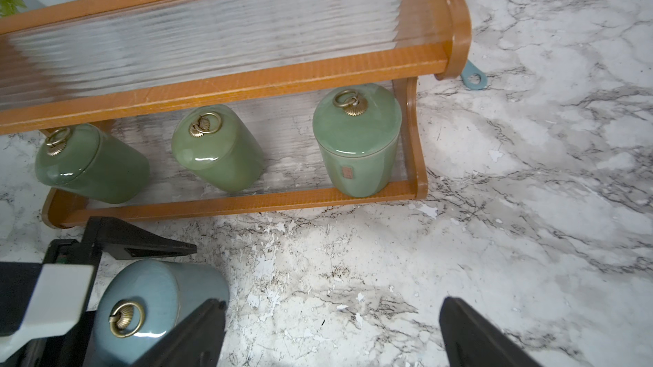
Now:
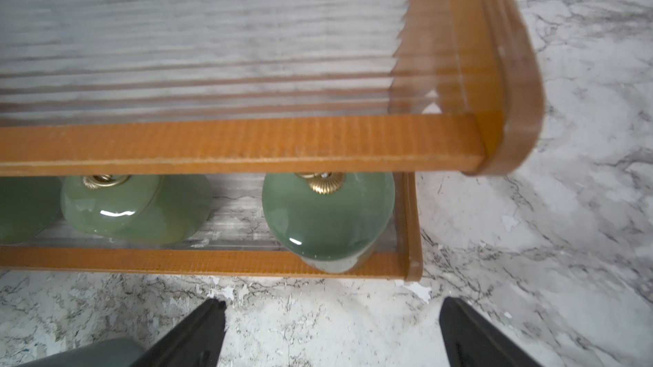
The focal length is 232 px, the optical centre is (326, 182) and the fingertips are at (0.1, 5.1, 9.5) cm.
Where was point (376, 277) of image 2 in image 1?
[393, 198]
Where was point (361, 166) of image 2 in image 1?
[380, 75]
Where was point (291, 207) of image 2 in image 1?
[333, 127]
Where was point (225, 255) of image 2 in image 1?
[278, 195]
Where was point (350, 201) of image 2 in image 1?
[372, 118]
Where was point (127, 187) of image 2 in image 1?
[217, 136]
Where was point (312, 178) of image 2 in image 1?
[346, 106]
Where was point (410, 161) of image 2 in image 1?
[407, 68]
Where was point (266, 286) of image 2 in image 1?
[309, 219]
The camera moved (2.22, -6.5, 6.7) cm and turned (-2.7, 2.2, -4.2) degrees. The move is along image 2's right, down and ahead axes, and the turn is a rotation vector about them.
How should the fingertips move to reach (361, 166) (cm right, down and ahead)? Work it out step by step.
Same point in image 1: (380, 75)
Lens distortion: small, but non-square pixels can throw off triangulation
Estimated depth ≈ 8.5 cm
Right of the camera = (x - centre x) × depth / focal length = (361 - 326) × 8.5 / 232 = 1.3 cm
Down from the camera = (y - centre y) × depth / focal length = (166 - 182) × 8.5 / 232 = -0.6 cm
From the fingertips = (right, down, depth) - fingertips = (1.3, -0.6, 8.5) - (0.1, 5.1, 9.5) = (1.2, -5.7, -1.0) cm
Between the fingers? no
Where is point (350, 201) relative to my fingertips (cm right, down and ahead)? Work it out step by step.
Same point in image 1: (372, 118)
Lens distortion: small, but non-square pixels can throw off triangulation
Estimated depth ≈ 12.4 cm
Right of the camera = (x - centre x) × depth / focal length = (350 - 326) × 12.4 / 232 = 1.3 cm
Down from the camera = (y - centre y) × depth / focal length = (201 - 182) × 12.4 / 232 = 1.0 cm
From the fingertips = (right, down, depth) - fingertips = (1.3, 1.0, 12.4) - (0.1, 5.1, 9.5) = (1.2, -4.1, 2.9) cm
Between the fingers? no
